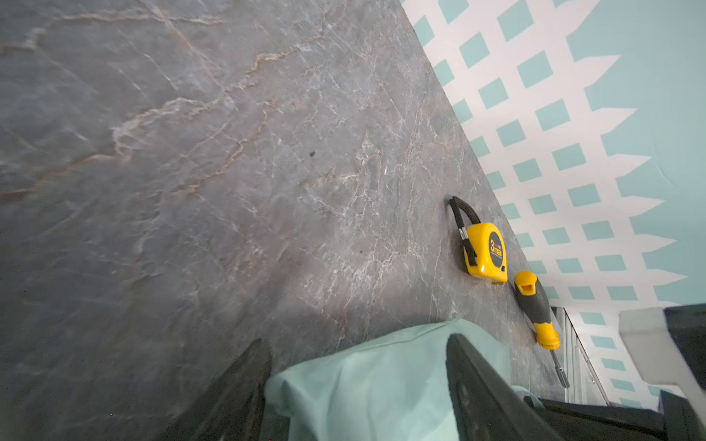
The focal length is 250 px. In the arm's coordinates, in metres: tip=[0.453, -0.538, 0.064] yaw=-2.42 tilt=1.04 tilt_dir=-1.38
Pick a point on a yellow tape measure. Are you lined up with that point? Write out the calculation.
Yellow tape measure: at (486, 254)
Going straight down, the gripper lands at: (300, 345)
Gap right in the picture ≈ 0.182 m
Gap up in the picture ≈ 0.065 m
Picture right, in the arm's axes = (cos(yaw), sin(yaw)) = (cos(-2.42), sin(-2.42)) = (-0.751, -0.661)
Picture up, in the arm's axes = (-sin(yaw), cos(yaw)) = (0.661, -0.751)
Move = gap right × picture right + gap up × picture up = 0.182 × (-0.751, -0.661) + 0.065 × (0.661, -0.751) = (-0.094, -0.169) m
New position = tip + move = (0.453, -0.538) + (-0.094, -0.169) = (0.359, -0.707) m
Length of the move = √((-0.094)² + (-0.169)²) = 0.193 m
Lined up (within 0.02 m)? 0.193 ≥ 0.02, so no
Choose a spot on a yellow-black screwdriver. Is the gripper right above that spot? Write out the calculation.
Yellow-black screwdriver: at (535, 309)
Going straight down, the gripper lands at: (300, 345)
Gap right in the picture ≈ 0.321 m
Gap up in the picture ≈ 0.018 m
Picture right, in the arm's axes = (cos(yaw), sin(yaw)) = (cos(-2.42), sin(-2.42)) = (-0.751, -0.661)
Picture up, in the arm's axes = (-sin(yaw), cos(yaw)) = (0.661, -0.751)
Move = gap right × picture right + gap up × picture up = 0.321 × (-0.751, -0.661) + 0.018 × (0.661, -0.751) = (-0.229, -0.226) m
New position = tip + move = (0.453, -0.538) + (-0.229, -0.226) = (0.224, -0.764) m
Length of the move = √((-0.229)² + (-0.226)²) = 0.322 m
Lined up (within 0.02 m)? 0.322 ≥ 0.02, so no
